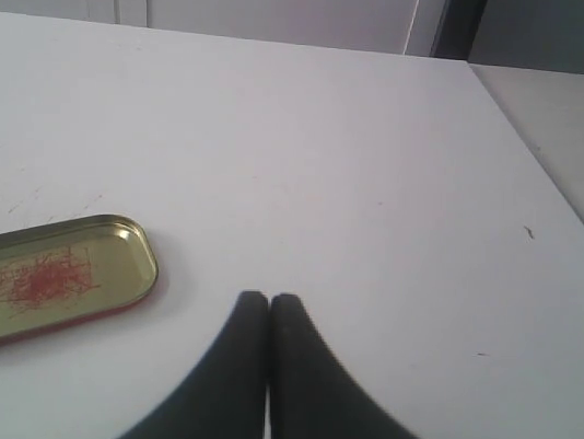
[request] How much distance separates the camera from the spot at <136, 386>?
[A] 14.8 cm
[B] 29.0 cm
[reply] [B]
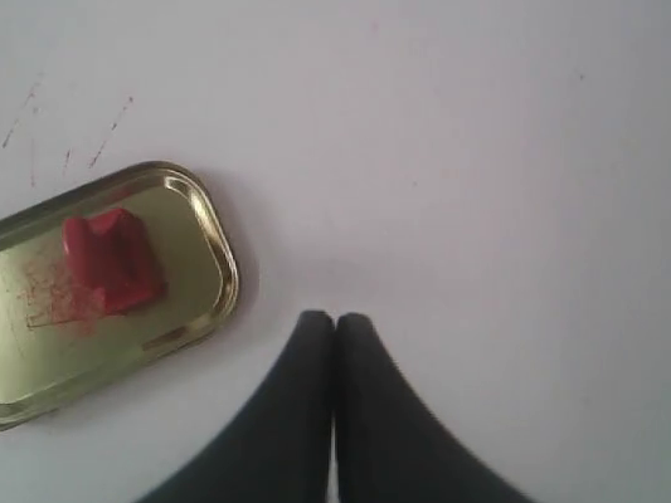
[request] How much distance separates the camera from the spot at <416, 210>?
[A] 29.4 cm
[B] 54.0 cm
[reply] [A]
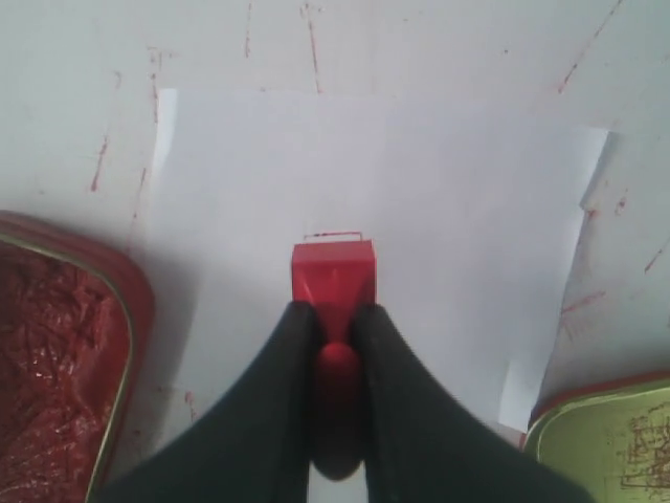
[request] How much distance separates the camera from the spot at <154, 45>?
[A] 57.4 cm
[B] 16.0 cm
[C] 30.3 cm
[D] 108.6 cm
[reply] [B]
